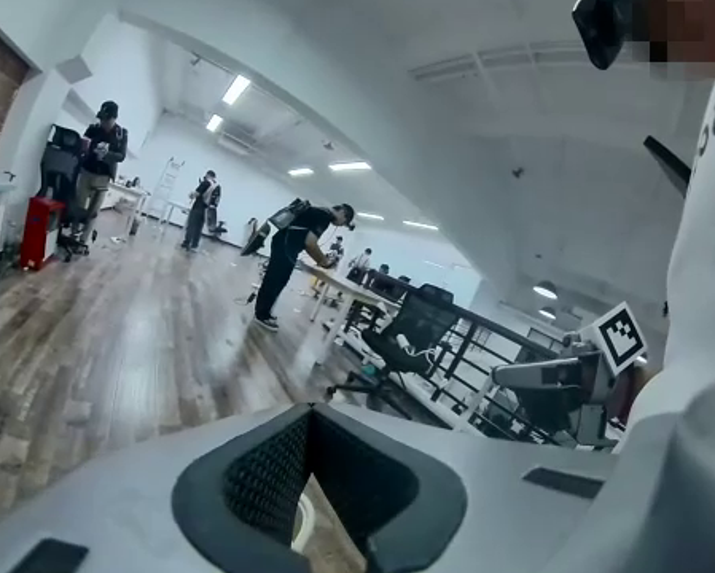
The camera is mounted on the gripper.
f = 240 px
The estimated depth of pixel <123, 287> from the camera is 1.4 m.
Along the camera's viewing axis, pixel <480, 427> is 1.9 m out.
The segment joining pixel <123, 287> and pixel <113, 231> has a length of 2.2 m.
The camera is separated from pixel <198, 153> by 4.6 m.
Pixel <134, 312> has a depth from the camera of 1.3 m.
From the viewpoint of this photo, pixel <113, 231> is 2.5 m away.
